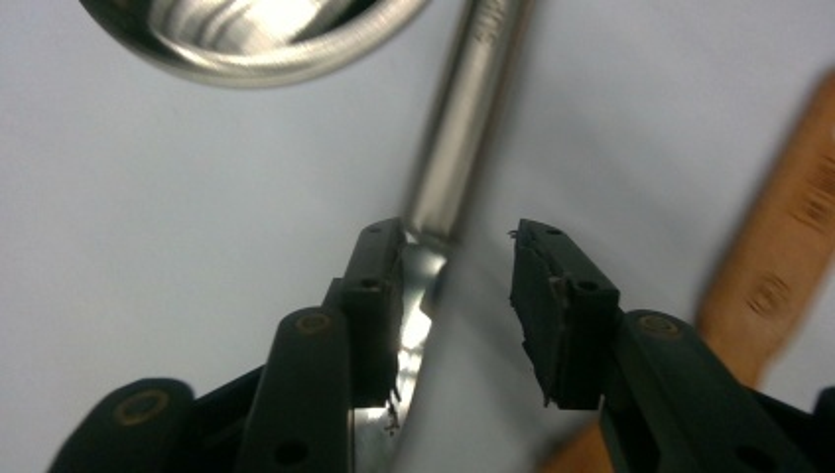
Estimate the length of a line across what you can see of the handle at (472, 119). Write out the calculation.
Physical span ≈ 2.0 cm
Endpoints: (435, 107), (493, 126)
Span in the image = √((493 − 435)² + (126 − 107)²) = 61 px
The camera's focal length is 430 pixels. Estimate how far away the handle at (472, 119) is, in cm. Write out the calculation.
Depth = focal length × physical span / span in the image = 430 × 2.0 / 61 = 14.1 cm
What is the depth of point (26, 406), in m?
0.14
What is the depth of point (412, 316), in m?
0.12
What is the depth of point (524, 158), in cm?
13.8
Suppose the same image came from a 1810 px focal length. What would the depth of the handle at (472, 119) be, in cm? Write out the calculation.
Depth = focal length × physical span / span in the image = 1810 × 2.0 / 61 = 59.3 cm
